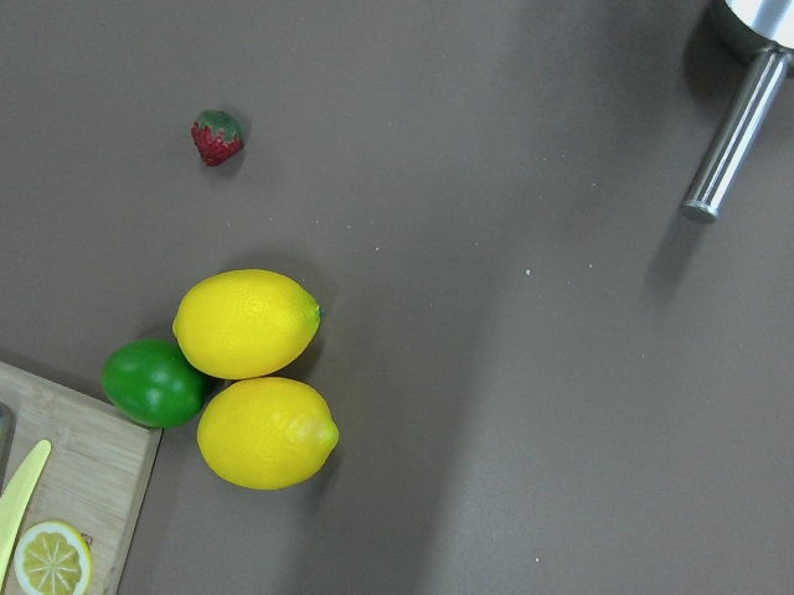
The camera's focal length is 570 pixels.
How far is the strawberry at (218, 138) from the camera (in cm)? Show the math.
Actual size ≈ 3.1 cm
Opposite edges: (205, 112), (228, 157)
Size in the image = √((228 - 205)² + (157 - 112)²) = 51 px
Depth = focal length × actual size / size in the image = 570 × 3.1 / 51 = 34.6 cm
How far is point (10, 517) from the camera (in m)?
0.397
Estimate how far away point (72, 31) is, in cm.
42.6
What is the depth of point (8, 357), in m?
0.427
